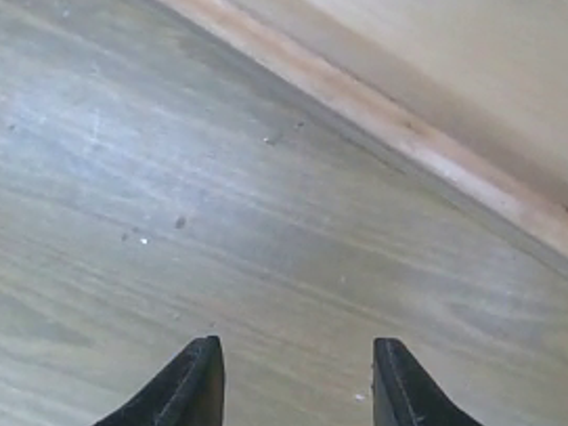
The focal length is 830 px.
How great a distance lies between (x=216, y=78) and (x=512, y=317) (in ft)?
0.57

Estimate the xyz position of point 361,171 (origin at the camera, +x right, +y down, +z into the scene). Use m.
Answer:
(0.035, -0.019, 0.374)

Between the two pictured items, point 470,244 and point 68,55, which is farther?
point 68,55

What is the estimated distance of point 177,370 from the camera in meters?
0.13

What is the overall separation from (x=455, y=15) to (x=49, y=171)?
20.1cm

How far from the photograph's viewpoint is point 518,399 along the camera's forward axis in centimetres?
35.7

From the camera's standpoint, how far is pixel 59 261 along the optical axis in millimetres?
389

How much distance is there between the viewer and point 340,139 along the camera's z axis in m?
0.38

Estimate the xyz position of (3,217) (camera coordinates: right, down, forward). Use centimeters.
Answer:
(-13.2, 0.2, 39.5)

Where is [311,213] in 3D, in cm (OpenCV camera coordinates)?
(1.3, 0.0, 37.6)

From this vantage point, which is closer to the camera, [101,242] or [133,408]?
[133,408]

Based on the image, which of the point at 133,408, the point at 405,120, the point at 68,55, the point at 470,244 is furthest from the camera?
the point at 68,55

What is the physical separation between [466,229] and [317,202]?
0.07 metres

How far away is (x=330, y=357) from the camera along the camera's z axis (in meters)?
0.37

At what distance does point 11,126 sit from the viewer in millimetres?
397

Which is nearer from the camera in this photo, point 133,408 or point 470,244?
point 133,408

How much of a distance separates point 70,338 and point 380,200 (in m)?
0.16

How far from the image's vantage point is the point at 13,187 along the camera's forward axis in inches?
15.55

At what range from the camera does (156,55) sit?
391 mm

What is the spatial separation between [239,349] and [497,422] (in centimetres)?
12.0

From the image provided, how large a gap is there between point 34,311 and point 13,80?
10.9 centimetres

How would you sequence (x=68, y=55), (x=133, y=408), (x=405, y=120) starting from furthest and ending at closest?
(x=68, y=55) → (x=405, y=120) → (x=133, y=408)

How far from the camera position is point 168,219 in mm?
384
